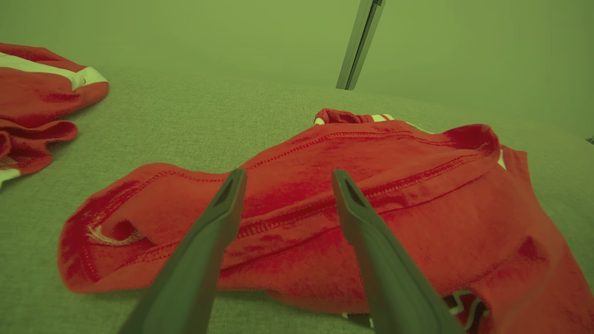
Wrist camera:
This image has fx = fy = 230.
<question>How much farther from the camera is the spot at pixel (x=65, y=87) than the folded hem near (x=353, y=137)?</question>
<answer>~3.7 centimeters</answer>
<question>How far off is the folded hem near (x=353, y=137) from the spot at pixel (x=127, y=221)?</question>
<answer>~15.9 centimeters</answer>
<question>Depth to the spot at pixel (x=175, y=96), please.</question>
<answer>~26.8 centimeters</answer>
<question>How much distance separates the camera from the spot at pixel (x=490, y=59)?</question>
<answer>~64.7 centimeters</answer>
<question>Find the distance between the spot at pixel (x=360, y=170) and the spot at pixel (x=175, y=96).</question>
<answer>~23.4 centimeters</answer>
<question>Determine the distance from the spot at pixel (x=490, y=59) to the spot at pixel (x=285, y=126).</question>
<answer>~75.8 centimeters</answer>
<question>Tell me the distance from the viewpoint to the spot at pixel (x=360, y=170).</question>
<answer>~15.9 centimeters</answer>
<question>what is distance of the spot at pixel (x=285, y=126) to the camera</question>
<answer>~24.7 centimeters</answer>
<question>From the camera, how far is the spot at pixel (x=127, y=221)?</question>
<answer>~13.0 centimeters</answer>
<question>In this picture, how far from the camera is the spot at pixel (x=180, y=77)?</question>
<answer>~31.3 centimeters</answer>
